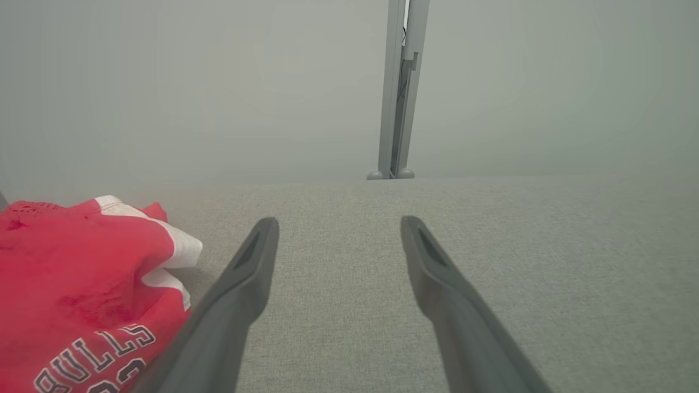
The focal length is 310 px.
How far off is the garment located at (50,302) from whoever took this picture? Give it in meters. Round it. ~0.16 m
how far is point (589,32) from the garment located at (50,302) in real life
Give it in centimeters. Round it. ~89 cm
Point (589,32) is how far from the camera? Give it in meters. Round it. ~0.61 m
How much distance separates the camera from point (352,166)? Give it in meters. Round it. ~0.74 m
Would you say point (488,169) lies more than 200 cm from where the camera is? no
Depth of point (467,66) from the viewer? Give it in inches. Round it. ~25 in
